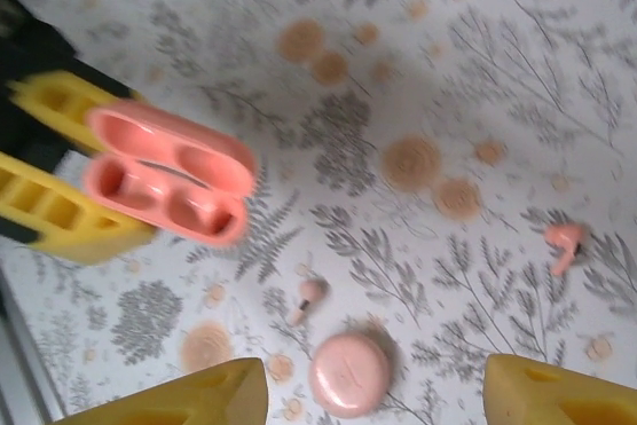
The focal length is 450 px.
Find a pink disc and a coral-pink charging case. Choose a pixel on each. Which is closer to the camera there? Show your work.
Pink disc: pixel (350, 367), depth ≈ 26.2 cm
Coral-pink charging case: pixel (172, 172), depth ≈ 16.2 cm
Comparison: 16.2 < 26.2
Answer: coral-pink charging case
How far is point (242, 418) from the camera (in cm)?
7.8
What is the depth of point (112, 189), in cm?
16.4
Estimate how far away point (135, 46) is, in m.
0.418
